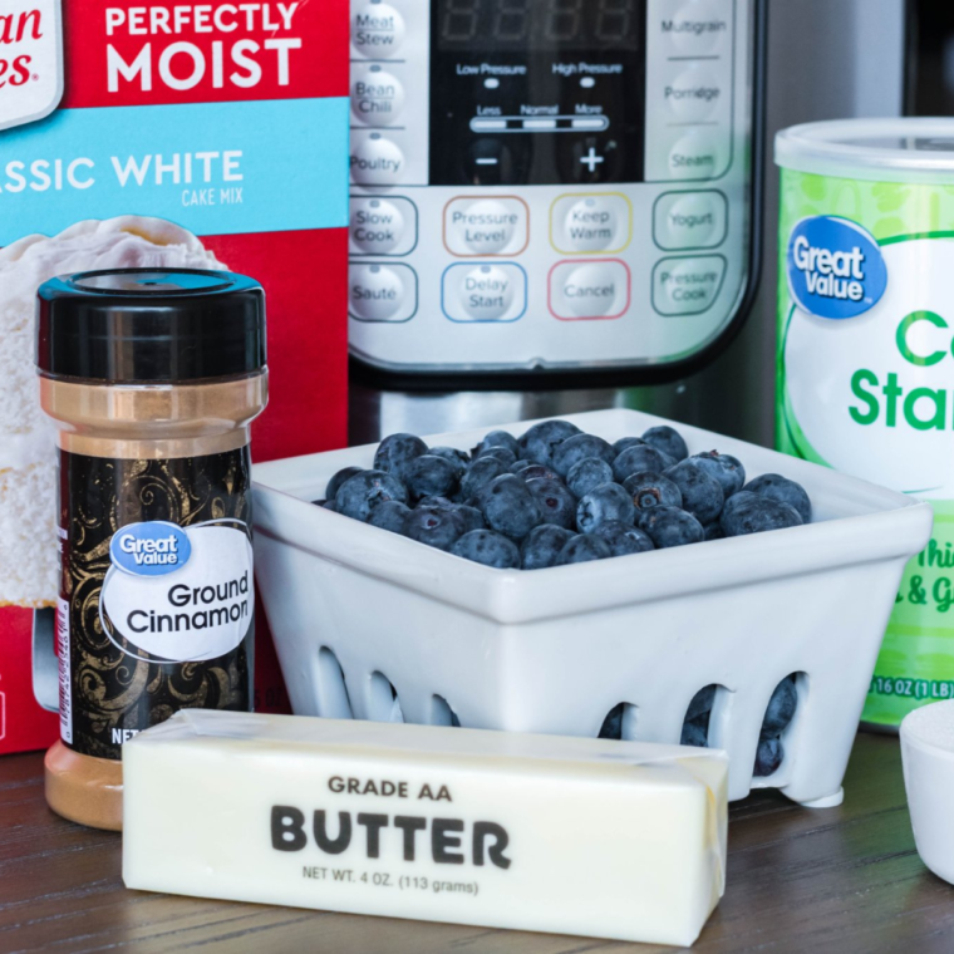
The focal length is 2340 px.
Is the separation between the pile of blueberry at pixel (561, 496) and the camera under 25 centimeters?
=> nope
